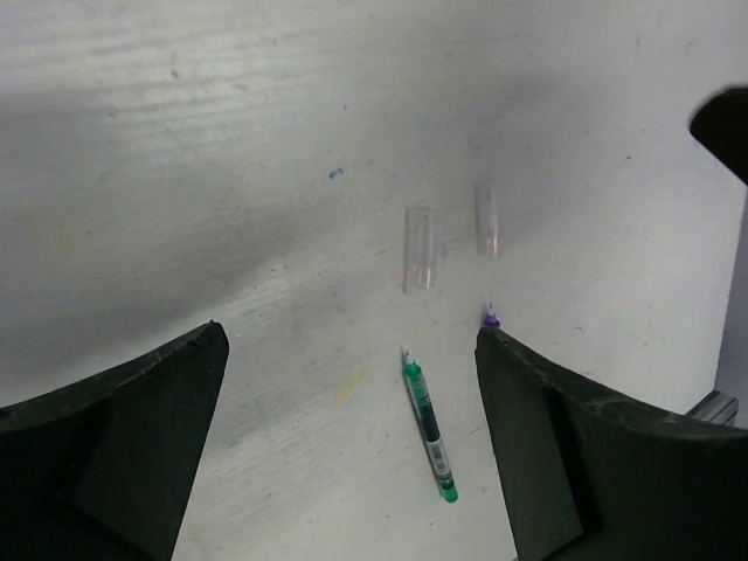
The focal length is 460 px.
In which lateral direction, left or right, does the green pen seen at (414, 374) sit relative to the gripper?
right
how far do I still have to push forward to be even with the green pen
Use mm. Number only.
37
